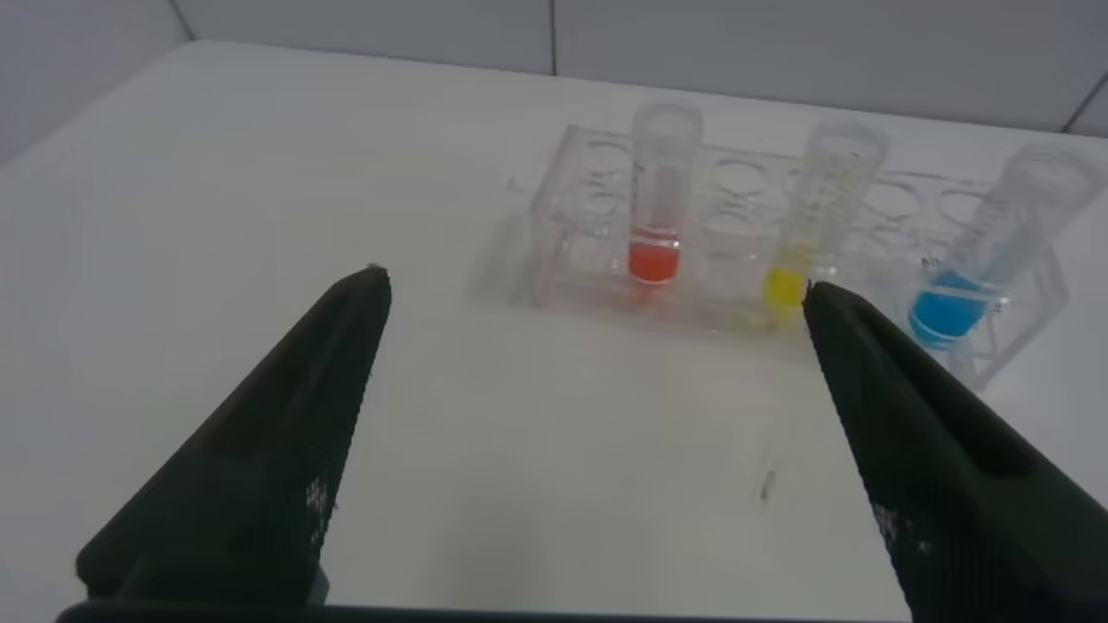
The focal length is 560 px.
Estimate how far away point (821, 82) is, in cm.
43.8
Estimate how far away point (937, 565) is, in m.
0.079
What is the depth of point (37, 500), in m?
0.279
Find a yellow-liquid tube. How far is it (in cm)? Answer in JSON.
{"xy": [814, 225], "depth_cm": 25.6}
